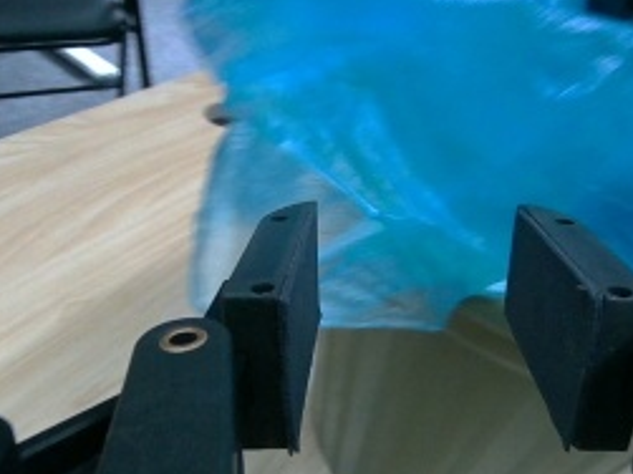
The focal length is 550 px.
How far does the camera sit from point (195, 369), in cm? 7 cm
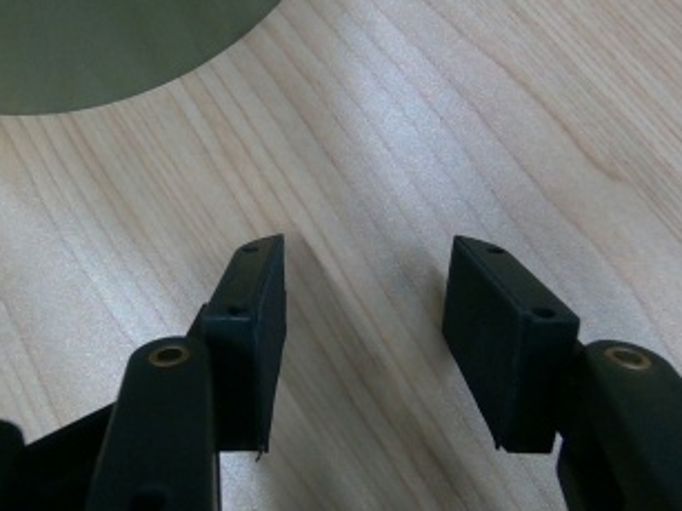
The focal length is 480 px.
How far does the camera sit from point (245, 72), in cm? 13 cm
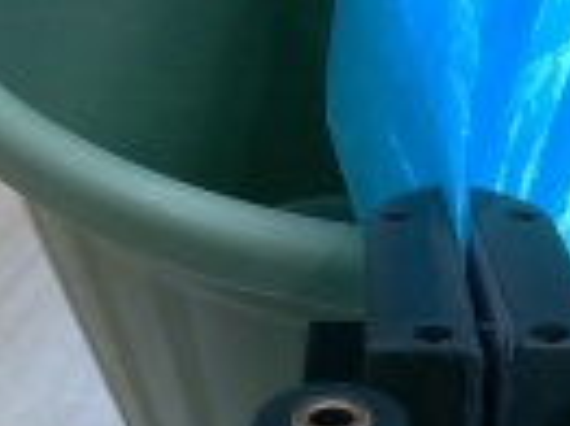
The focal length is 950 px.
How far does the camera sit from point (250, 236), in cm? 13 cm
